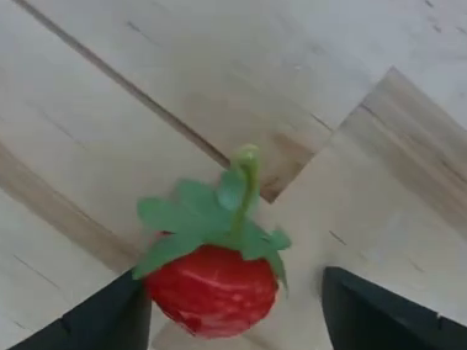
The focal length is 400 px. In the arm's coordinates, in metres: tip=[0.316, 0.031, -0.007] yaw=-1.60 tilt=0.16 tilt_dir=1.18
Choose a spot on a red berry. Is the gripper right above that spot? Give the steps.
Red berry: at (213, 287)
Going straight down, the gripper lands at: (248, 282)
Gap right in the image ≈ -0.007 m
Gap up in the image ≈ 0.005 m
Image right, in the arm's axes = (cos(yaw), sin(yaw)) = (cos(-1.60), sin(-1.60)) = (-0.029, -1.000)
Image up, in the arm's axes = (-sin(yaw), cos(yaw)) = (1.000, -0.029)
Move = gap right * image right + gap up * image up = -0.007 * (-0.029, -1.000) + 0.005 * (1.000, -0.029) = (0.005, 0.007) m
Goal = tip + move = (0.316, 0.031) + (0.005, 0.007) = (0.321, 0.038) m
Distance to move = sqrt(0.005^2 + 0.007^2) = 0.009 m
Lined up (within 0.02 m)? 0.009 < 0.02, so yes
